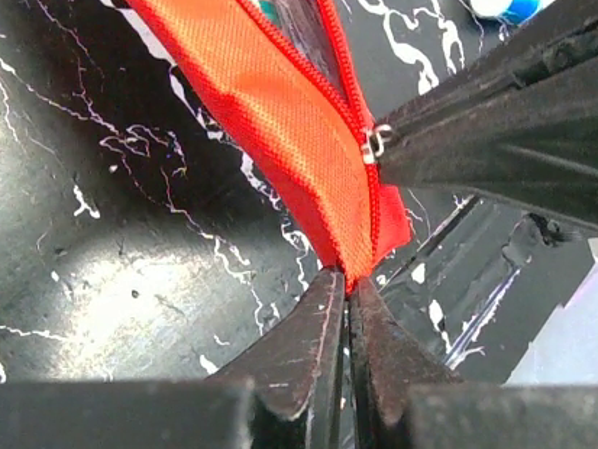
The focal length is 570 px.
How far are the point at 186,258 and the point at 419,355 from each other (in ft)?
0.632

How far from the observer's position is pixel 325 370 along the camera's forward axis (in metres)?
0.086

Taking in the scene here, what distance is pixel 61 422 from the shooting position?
0.111 ft

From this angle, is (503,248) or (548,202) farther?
(503,248)

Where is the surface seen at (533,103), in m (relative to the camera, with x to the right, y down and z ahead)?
(0.055, -0.029, 0.129)

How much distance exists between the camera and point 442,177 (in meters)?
0.156

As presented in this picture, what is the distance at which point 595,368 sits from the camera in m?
0.467

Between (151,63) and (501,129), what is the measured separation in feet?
0.589

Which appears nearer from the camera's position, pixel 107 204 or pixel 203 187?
pixel 107 204

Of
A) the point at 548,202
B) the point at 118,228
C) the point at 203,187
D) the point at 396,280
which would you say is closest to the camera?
the point at 548,202

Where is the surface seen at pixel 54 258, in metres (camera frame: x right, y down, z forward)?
(-0.098, 0.014, 0.238)

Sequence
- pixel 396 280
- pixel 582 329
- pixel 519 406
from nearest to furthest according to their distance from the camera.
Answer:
1. pixel 519 406
2. pixel 396 280
3. pixel 582 329

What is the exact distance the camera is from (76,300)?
0.242 m

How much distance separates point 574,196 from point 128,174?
0.599 feet

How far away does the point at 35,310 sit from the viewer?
0.234 metres

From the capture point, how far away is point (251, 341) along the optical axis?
0.285 metres

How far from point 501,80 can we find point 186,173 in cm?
16.7

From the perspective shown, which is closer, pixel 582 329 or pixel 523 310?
pixel 523 310

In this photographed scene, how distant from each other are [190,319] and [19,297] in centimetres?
7.1

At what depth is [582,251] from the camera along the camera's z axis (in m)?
0.460

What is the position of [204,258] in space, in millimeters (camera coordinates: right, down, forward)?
(-44, 16, 274)

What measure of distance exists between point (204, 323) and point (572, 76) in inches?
7.86

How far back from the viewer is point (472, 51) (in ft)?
1.276
